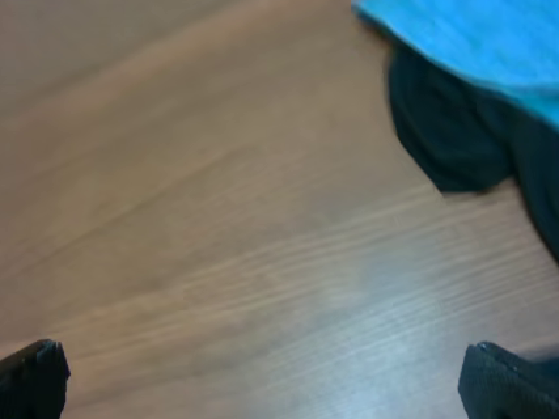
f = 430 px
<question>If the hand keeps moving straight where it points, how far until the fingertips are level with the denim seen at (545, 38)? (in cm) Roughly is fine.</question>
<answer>28</answer>
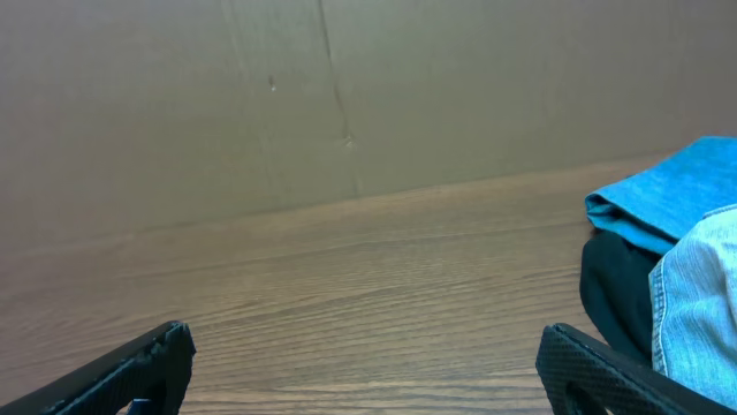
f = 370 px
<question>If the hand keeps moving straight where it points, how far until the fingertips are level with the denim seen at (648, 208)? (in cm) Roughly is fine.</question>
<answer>27</answer>
